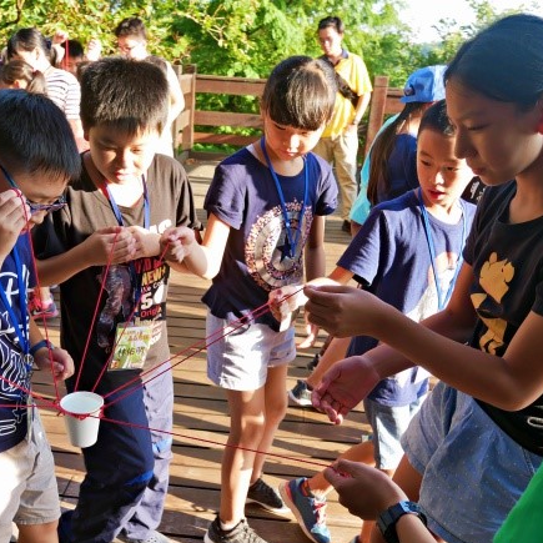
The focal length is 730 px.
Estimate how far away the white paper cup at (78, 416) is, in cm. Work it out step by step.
Opposite edges: (82, 390), (82, 449)
True span across the view: about 14.6 cm
Span in the image = 449 - 390 = 59 px
Distance from the camera = focal length * true span / span in the image = 730 * 14.6 / 59 = 180.6 cm
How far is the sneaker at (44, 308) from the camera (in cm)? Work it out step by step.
Opposite edges: (30, 310), (58, 310)
True span across the view: about 17.2 cm
Span in the image = 58 - 30 = 28 px
Distance from the camera = focal length * true span / span in the image = 730 * 17.2 / 28 = 448.4 cm
